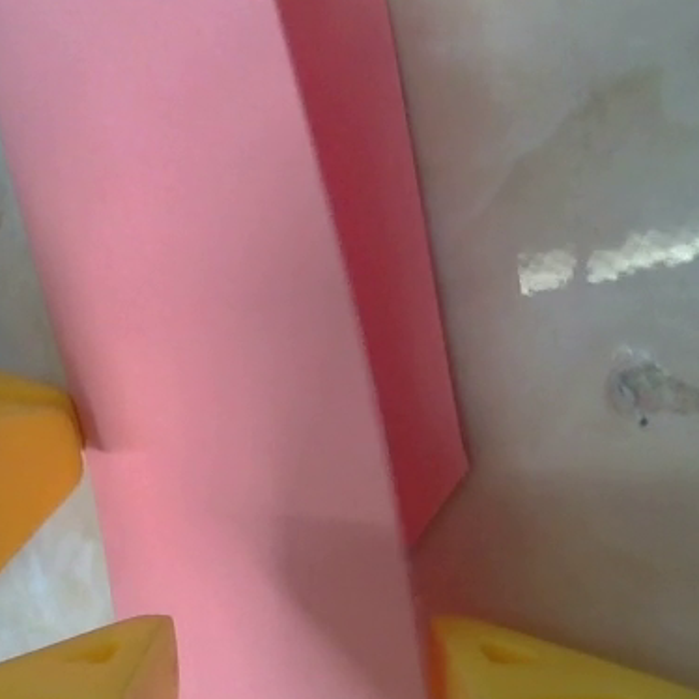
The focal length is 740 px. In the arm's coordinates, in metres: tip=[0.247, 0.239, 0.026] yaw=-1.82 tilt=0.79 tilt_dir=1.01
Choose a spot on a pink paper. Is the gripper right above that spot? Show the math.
Pink paper: pixel (161, 154)
Going straight down, the gripper lands at: (361, 612)
Error right in the image ~ -0.038 m
Error up in the image ~ 0.063 m
Image right, in the arm's axes = (cos(yaw), sin(yaw)) = (cos(-1.82), sin(-1.82)) = (-0.247, -0.969)
Image up, in the arm's axes = (-sin(yaw), cos(yaw)) = (0.969, -0.247)
Move = error right * image right + error up * image up = -0.038 * (-0.247, -0.969) + 0.063 * (0.969, -0.247) = (0.070, 0.021) m
Target = tip + move = (0.247, 0.239) + (0.070, 0.021) = (0.317, 0.260) m
Length of the move = sqrt(0.070**2 + 0.021**2) = 0.073 m
Lined up (within 0.02 m)? 0.073 >= 0.02, so no
